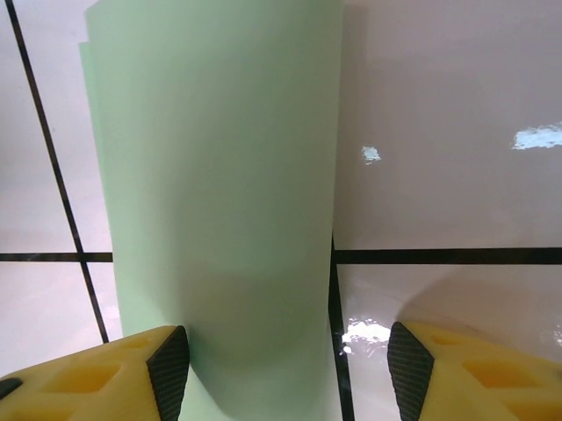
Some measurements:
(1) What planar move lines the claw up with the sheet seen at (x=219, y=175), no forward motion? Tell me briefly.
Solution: That's 19 millimeters left and 38 millimeters up.
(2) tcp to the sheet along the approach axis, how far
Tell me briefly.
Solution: About 24 millimeters.
